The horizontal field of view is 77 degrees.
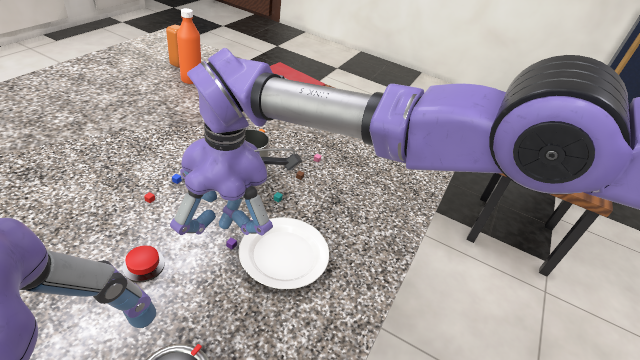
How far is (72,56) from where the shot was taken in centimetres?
287.3

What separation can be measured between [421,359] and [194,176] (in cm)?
128.0

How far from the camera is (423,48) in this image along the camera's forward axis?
11.225 ft

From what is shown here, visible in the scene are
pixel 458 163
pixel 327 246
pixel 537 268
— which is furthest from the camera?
pixel 537 268

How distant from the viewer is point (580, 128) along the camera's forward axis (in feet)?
1.007

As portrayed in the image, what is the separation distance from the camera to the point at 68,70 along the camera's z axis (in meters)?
1.230

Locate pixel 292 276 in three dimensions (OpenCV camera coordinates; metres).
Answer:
(-0.053, 0.185, 0.767)

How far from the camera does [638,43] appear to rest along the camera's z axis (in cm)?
240.3

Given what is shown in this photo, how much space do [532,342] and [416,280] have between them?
0.511 m

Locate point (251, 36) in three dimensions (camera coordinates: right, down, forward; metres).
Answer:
(-0.618, -1.295, 3.602)

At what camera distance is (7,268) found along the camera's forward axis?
17.8 cm

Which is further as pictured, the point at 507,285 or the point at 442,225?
the point at 442,225

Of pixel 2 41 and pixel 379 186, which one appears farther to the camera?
pixel 2 41

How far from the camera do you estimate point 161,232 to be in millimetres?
808

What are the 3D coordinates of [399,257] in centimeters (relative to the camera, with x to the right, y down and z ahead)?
(16.9, 16.5, 84.8)

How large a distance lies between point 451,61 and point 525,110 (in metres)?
3.322

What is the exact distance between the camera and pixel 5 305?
0.172 metres

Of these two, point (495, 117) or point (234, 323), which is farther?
point (234, 323)

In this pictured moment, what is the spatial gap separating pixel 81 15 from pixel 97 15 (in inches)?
5.72

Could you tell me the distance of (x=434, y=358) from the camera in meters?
1.519

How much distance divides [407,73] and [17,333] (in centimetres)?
356.0

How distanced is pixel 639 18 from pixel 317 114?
3142 mm

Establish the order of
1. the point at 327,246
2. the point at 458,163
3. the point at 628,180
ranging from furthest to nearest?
the point at 327,246 → the point at 458,163 → the point at 628,180
